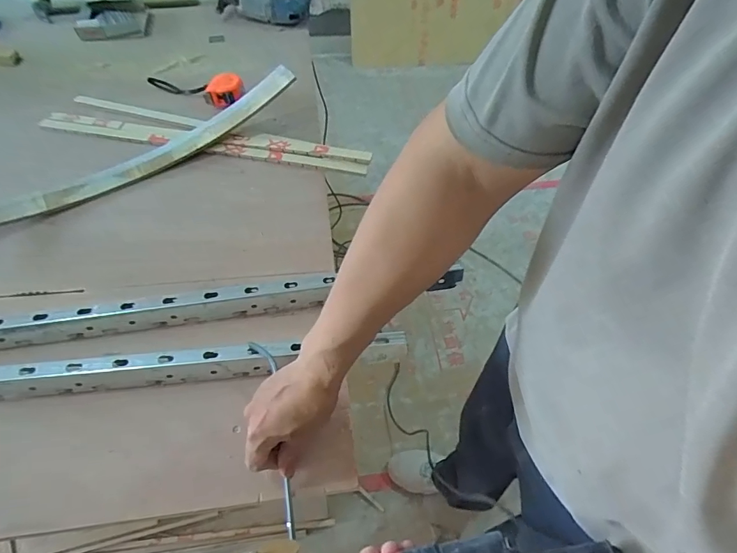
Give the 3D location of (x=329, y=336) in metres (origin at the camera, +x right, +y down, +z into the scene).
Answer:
(-0.035, 0.054, 0.387)

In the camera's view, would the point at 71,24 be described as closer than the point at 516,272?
Yes

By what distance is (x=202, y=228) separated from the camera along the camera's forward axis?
0.646m

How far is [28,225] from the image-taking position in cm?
61.4

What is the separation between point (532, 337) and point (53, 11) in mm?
1151

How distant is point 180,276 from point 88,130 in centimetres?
36.1

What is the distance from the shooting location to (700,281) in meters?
0.201

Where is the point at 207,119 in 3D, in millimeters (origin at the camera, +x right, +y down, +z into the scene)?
(-286, -278, 763)

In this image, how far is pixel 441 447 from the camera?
45.97 inches

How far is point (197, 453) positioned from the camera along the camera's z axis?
1.553 feet

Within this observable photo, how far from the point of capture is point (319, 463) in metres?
0.467

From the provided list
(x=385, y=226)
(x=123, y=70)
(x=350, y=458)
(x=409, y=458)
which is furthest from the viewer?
(x=409, y=458)

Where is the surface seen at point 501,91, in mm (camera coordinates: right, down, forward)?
(79, -110, 256)

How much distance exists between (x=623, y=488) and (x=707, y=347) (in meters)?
0.144

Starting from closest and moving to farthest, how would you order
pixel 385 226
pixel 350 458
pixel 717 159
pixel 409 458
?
1. pixel 717 159
2. pixel 385 226
3. pixel 350 458
4. pixel 409 458

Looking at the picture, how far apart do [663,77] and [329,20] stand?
217.3 centimetres

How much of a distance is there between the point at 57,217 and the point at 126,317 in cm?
23.2

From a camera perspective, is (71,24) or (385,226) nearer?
(385,226)

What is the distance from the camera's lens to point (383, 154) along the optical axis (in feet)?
6.051

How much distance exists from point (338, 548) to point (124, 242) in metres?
0.863

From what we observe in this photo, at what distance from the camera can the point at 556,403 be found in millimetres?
332

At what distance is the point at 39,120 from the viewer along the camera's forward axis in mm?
749
